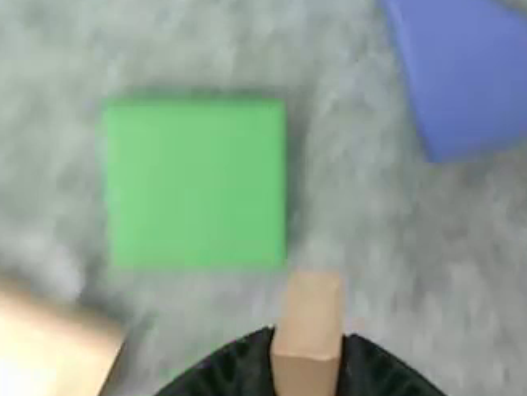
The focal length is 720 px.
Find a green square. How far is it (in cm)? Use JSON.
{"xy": [195, 163], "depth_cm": 14.7}
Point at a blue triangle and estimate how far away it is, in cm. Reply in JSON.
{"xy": [494, 79], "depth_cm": 14.9}
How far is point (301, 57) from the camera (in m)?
0.152
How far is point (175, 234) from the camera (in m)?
0.150
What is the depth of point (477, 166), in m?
0.165
